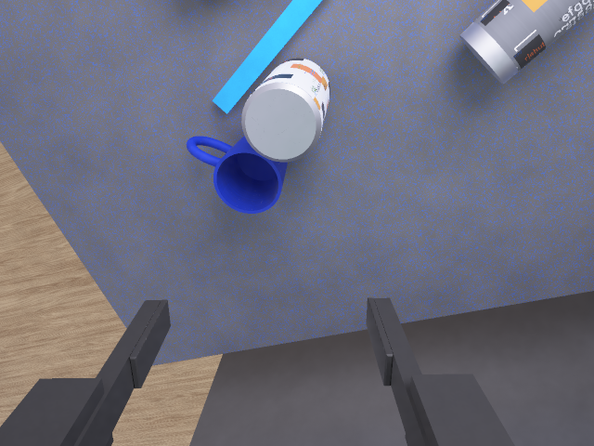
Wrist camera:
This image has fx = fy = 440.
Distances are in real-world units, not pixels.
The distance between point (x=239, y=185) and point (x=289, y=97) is 16.8 centimetres.
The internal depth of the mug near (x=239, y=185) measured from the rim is 6.8 centimetres.
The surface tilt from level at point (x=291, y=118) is 0°.
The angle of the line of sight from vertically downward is 30°.
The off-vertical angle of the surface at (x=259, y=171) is 90°.
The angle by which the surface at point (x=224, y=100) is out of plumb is 90°.
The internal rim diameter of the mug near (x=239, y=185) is 6.4 centimetres.
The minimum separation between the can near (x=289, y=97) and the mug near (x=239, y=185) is 2.0 centimetres.
